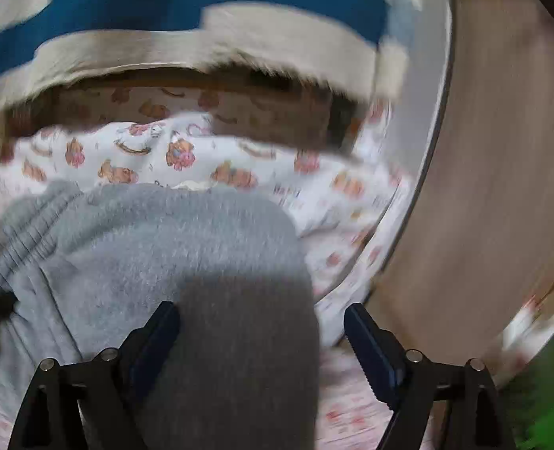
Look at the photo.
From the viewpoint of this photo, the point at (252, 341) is 10.4 cm away.
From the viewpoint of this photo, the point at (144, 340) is 7.3 cm away.
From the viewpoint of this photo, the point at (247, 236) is 15.4 cm away.
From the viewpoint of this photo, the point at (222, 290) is 12.0 cm away.
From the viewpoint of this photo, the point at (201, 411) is 7.4 cm away.
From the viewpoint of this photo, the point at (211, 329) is 10.3 cm away.
